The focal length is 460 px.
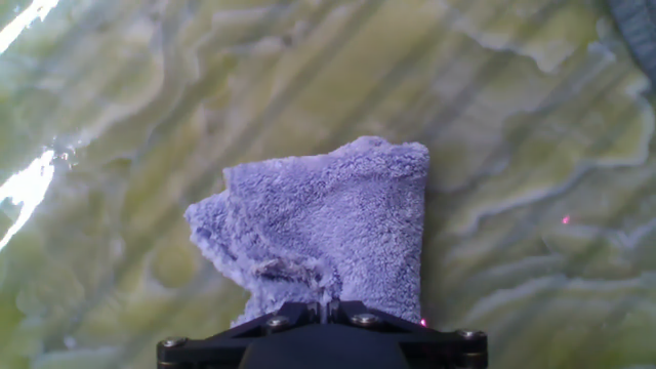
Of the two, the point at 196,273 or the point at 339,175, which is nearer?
the point at 339,175

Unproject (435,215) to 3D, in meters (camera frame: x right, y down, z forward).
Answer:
(0.064, 0.022, 0.285)

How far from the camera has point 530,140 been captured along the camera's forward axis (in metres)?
0.28

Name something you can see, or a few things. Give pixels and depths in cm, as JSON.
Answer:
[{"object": "purple cloth", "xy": [327, 231], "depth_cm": 22.9}]

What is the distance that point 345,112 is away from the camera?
28.5cm

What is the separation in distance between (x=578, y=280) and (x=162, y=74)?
0.28m

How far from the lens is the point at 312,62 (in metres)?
0.28

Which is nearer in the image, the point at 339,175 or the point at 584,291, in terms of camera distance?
the point at 339,175

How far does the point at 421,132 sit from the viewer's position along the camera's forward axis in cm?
28.4

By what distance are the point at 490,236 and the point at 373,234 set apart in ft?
0.32

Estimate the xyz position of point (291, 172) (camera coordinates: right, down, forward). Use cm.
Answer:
(-2.0, -0.4, 23.3)

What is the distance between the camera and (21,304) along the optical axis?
11.32 inches

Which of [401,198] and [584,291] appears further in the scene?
[584,291]

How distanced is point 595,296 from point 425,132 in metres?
0.14

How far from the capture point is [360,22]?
11.18 inches

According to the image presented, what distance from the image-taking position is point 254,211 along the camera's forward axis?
229mm

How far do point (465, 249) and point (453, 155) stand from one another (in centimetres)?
5.8

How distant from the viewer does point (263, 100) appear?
0.28 metres
